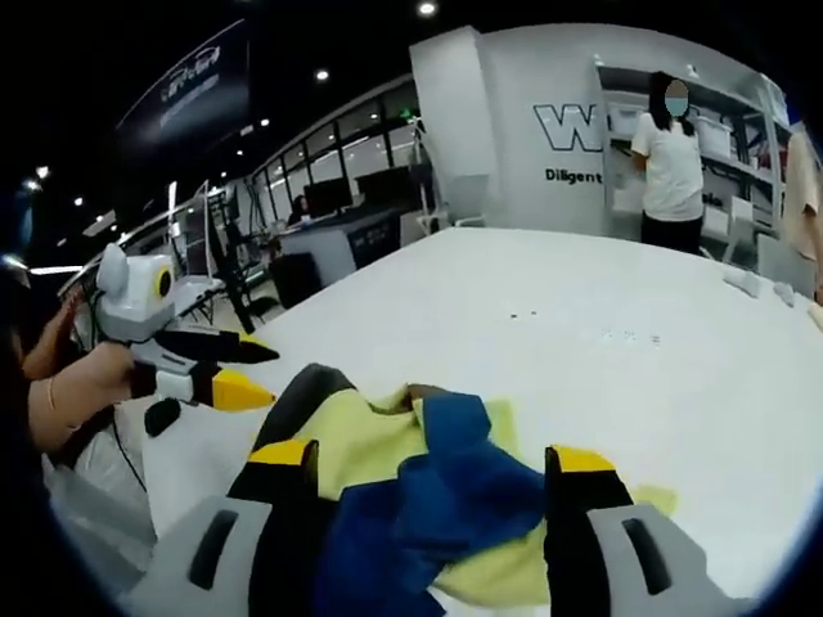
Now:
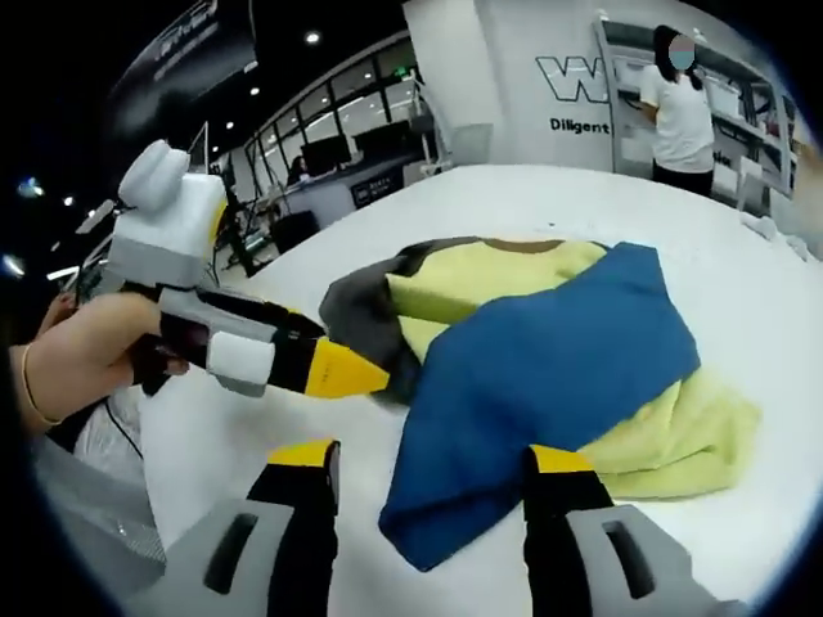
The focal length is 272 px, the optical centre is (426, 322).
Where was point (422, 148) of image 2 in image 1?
[420, 197]
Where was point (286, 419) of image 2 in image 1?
hidden
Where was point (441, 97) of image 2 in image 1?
[440, 145]
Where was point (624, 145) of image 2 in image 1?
[616, 195]
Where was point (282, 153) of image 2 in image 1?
[287, 187]
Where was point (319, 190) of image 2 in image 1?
[318, 234]
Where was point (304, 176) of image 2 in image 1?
[305, 217]
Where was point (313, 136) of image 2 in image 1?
[317, 174]
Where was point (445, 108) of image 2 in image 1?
[444, 158]
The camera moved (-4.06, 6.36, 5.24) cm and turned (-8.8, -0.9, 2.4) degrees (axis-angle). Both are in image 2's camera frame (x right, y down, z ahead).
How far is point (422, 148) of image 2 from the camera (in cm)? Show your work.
Match in image 1: (420, 197)
Lens distortion: too large to triangulate
Depth ≈ 216.6 cm
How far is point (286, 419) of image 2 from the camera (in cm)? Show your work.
Match in image 1: hidden, so can't triangulate
Depth ≈ 17.9 cm
